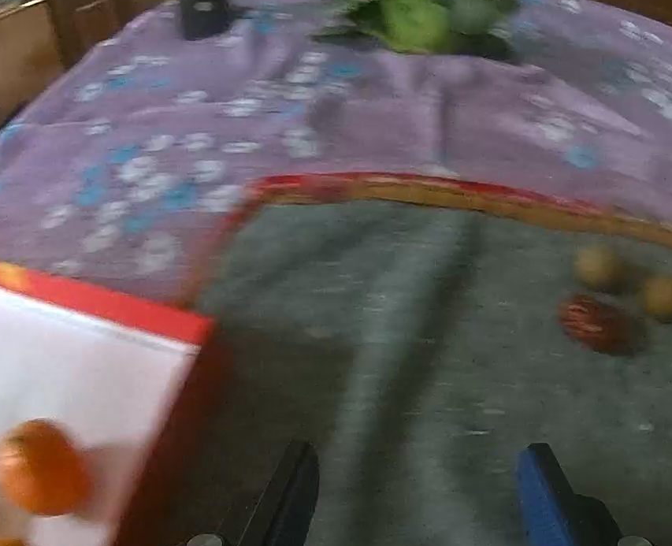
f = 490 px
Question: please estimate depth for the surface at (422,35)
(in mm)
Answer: approx. 346 mm

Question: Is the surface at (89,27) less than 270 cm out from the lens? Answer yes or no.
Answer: yes

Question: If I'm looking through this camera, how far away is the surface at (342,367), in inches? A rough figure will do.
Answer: approx. 7 in

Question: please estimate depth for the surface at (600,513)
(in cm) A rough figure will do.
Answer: approx. 8 cm

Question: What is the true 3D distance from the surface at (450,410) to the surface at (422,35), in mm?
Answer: approx. 298 mm

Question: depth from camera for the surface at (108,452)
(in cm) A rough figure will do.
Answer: approx. 16 cm

